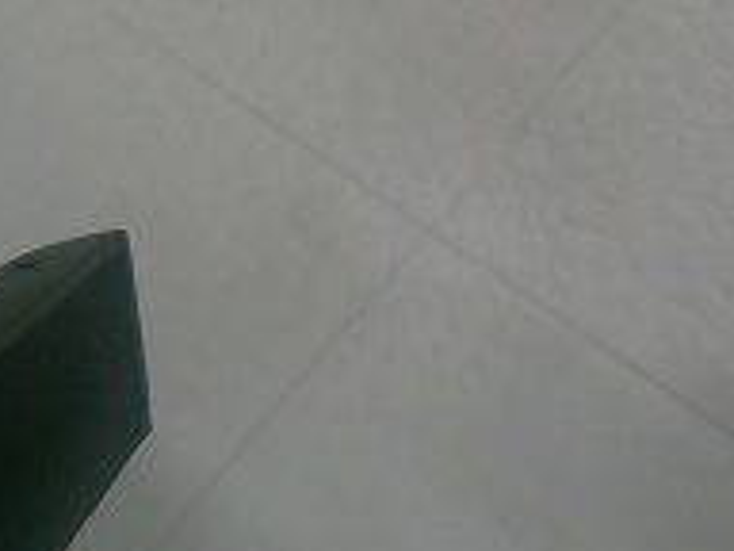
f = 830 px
What distance separates the spot at (78, 265) from the camera?

8.2 cm

Report the depth value at the spot at (667, 181).

14.1 cm

Range to the spot at (158, 426)?

14.8 cm

How far is the spot at (269, 93) located from the spot at (63, 93)?

4.7 cm

